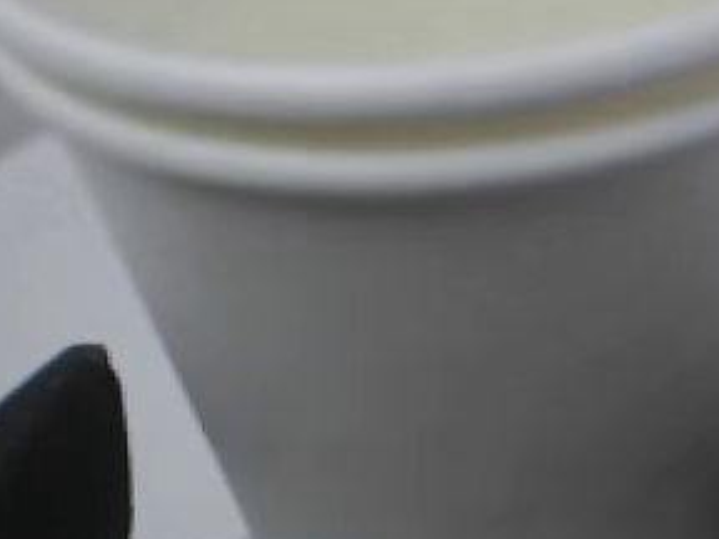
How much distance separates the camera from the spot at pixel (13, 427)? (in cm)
10.4 centimeters

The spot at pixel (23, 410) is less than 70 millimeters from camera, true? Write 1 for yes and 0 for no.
0

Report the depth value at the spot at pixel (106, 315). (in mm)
188 millimeters

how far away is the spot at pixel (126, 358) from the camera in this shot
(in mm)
180 millimeters

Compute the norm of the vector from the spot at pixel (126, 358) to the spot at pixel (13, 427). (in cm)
7.6 centimeters

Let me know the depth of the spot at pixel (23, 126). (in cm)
23.5 centimeters

